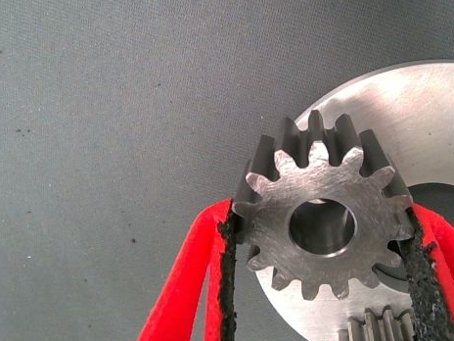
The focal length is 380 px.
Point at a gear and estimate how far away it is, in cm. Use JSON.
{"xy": [338, 175], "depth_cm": 8.2}
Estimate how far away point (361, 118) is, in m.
0.128
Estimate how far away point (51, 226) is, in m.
0.158
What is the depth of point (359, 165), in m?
0.082
